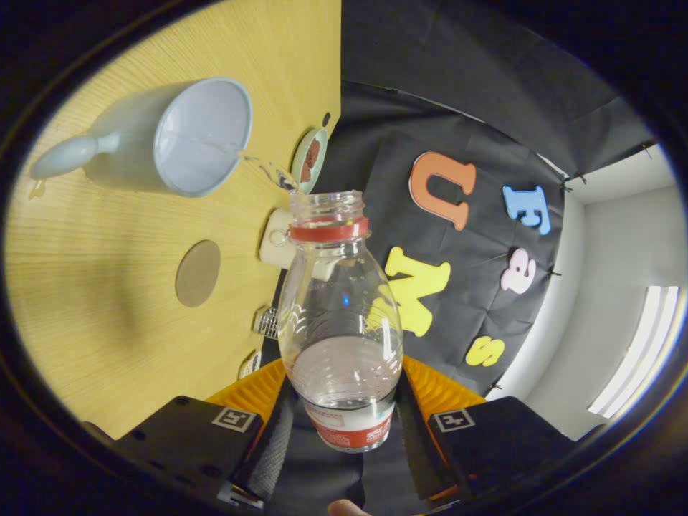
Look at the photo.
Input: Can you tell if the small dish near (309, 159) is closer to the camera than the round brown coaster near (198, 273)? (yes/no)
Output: no
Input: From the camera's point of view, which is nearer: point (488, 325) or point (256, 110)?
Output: point (256, 110)
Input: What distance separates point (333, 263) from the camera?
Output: 9.5 cm
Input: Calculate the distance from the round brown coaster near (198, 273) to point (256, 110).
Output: 34.3 cm
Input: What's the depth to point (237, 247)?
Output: 44.3 cm
